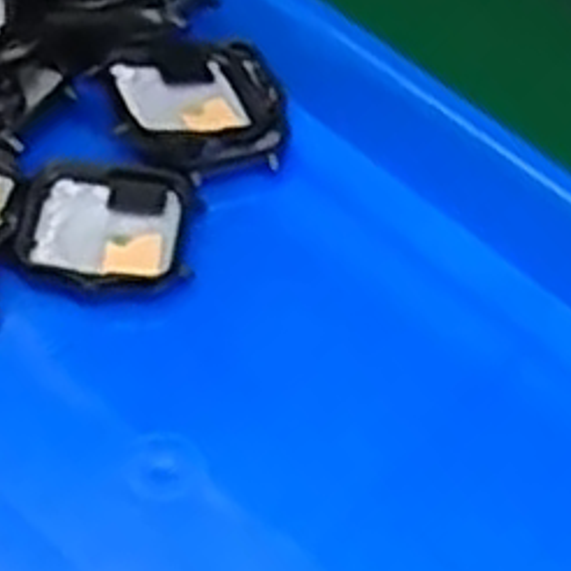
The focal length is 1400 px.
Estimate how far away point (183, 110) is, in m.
0.384
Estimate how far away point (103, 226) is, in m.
0.370
